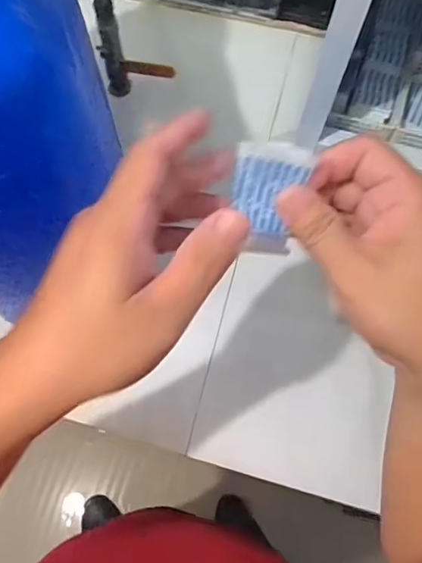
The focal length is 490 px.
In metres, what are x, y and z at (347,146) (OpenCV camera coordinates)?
(0.072, -0.072, 0.263)

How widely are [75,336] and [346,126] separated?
0.446 meters

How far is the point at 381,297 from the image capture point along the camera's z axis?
252mm

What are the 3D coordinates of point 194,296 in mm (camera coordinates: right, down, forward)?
(-8, 7, 224)

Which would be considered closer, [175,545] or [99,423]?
[175,545]

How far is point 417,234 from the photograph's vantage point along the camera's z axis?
247 millimetres

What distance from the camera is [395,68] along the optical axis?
22.82 inches

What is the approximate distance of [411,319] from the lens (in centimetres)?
24.9

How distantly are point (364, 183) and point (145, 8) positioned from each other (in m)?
0.570

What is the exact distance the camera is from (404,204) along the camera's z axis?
0.816 feet

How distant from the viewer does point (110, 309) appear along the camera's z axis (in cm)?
21.4

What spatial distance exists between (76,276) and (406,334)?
164 millimetres

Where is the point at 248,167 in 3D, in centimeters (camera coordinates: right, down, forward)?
(2.0, -6.1, 26.2)

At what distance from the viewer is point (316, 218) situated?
10.32 inches

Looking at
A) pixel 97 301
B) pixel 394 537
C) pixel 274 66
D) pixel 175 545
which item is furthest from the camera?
pixel 274 66

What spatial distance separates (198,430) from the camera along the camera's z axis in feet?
1.678

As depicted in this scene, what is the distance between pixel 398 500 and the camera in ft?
1.019

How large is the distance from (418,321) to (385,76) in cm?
42.6

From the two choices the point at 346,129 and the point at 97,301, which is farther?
the point at 346,129

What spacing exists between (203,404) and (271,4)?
1.790 ft

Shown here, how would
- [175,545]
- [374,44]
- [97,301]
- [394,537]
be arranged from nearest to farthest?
[97,301], [394,537], [175,545], [374,44]

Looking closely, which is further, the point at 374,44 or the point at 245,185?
the point at 374,44
